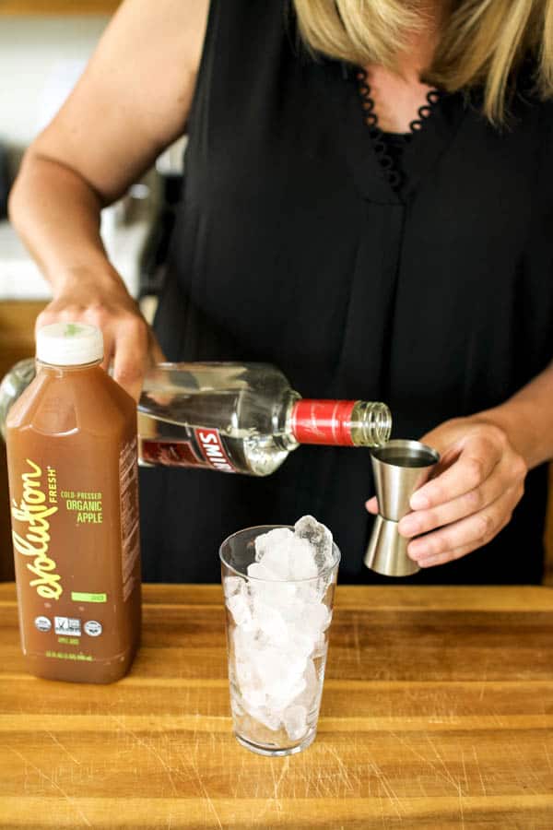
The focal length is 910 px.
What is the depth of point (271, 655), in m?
0.75
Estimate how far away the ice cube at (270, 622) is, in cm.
73.4
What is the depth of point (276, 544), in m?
0.79
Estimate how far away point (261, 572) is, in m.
0.75
